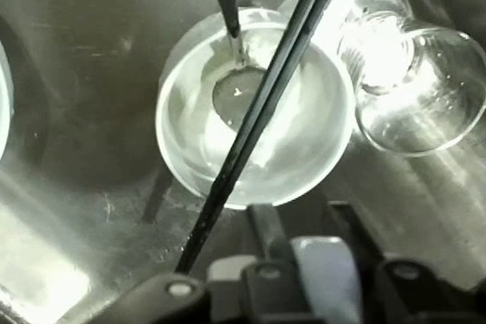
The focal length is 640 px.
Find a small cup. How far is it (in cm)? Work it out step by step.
Position in the image: (418, 64)
Endpoints: (390, 151), (427, 24)
Size in pixels = √((427 − 390)² + (151 − 24)²) = 132 px
Real size ≈ 8.8 cm
Depth = focal length × real size ÷ size in pixels = 640 × 8.8 ÷ 132 = 42.7 cm
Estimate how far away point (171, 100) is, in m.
0.347
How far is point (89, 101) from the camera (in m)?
0.424
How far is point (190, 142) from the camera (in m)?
0.387
